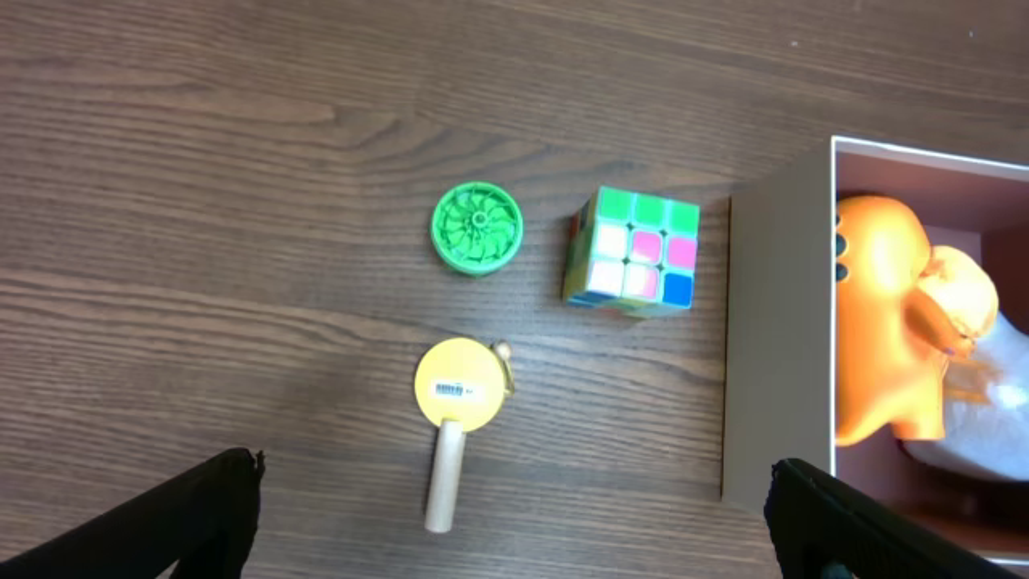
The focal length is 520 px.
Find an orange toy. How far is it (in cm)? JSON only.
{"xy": [897, 336], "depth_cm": 27.2}
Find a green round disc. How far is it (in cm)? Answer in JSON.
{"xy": [476, 216], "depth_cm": 29.1}
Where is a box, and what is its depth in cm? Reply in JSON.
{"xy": [967, 193], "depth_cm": 29.1}
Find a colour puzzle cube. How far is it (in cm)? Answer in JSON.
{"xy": [631, 271], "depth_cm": 26.4}
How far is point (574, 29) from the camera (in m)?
0.343
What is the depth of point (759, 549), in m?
0.310
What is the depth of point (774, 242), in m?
0.292
